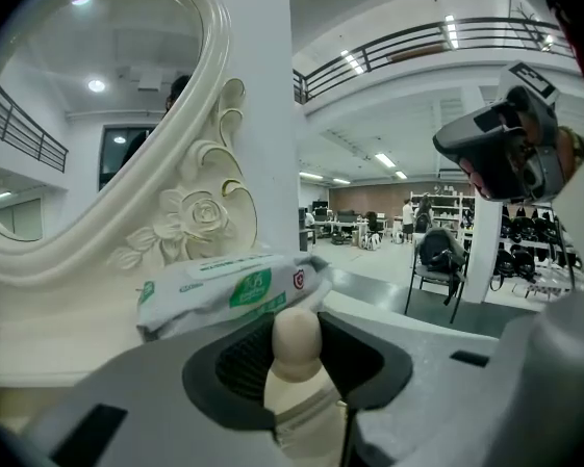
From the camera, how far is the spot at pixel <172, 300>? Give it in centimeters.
Around 8.1 cm
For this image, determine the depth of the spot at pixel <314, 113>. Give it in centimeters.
Around 227.5 cm
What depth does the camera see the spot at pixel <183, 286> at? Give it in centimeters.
Around 9.3 cm
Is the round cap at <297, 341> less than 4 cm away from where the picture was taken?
No
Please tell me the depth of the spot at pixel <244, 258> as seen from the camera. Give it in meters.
Around 0.160 m
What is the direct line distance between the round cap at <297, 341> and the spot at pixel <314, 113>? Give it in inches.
Around 120.2 in
